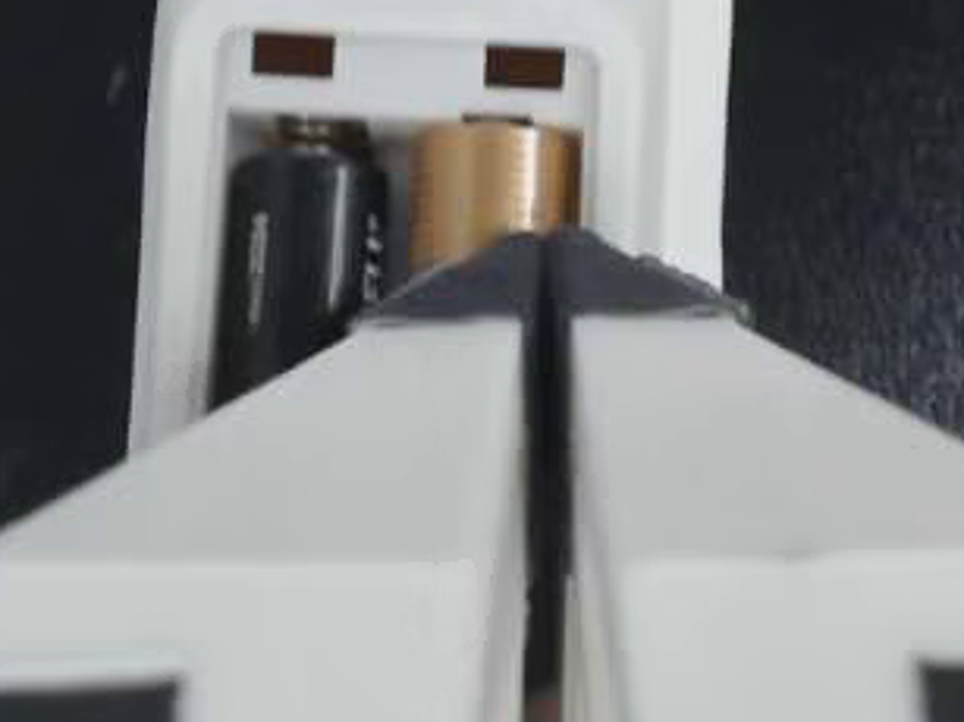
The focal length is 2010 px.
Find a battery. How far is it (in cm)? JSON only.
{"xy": [309, 199], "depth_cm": 17.7}
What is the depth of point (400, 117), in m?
0.18
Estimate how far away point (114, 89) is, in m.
0.20
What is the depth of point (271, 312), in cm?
17.6
